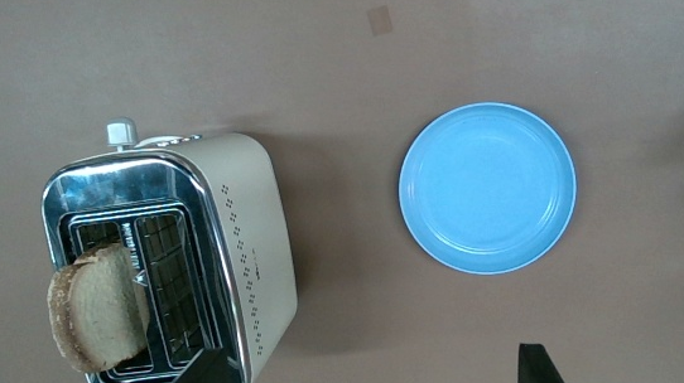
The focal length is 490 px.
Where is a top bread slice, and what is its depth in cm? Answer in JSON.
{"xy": [96, 302], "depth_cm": 39.9}
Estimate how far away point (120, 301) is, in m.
0.42
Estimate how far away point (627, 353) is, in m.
0.61
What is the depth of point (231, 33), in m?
0.56
